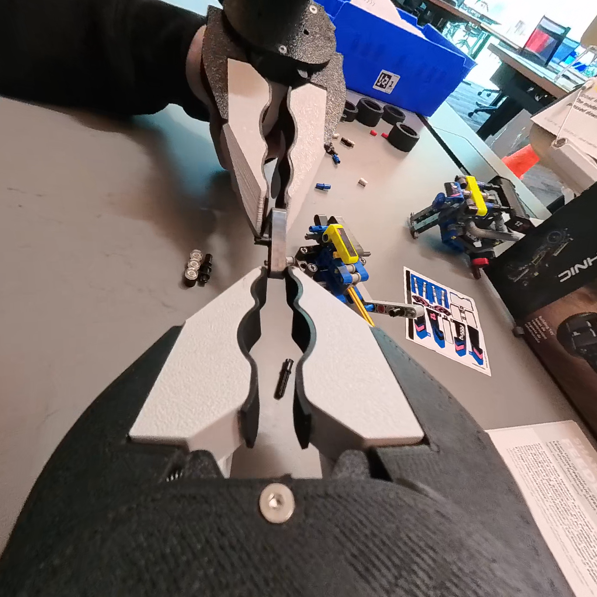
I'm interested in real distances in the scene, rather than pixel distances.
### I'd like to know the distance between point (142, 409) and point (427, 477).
6 cm

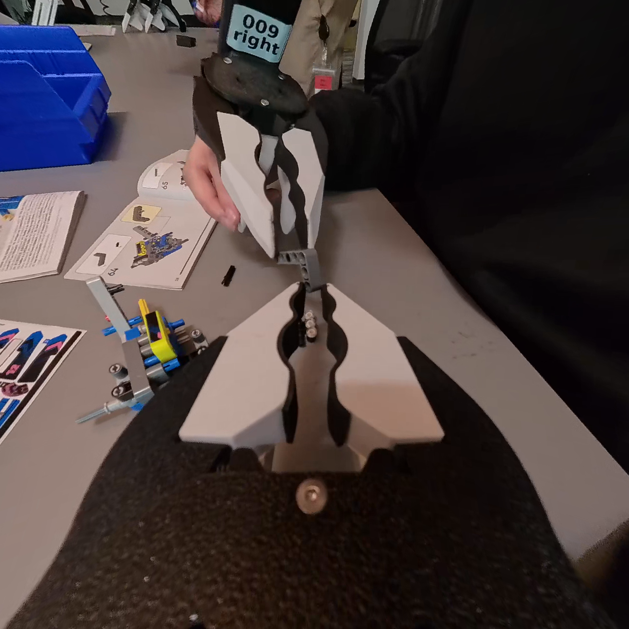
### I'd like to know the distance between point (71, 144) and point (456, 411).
49 cm

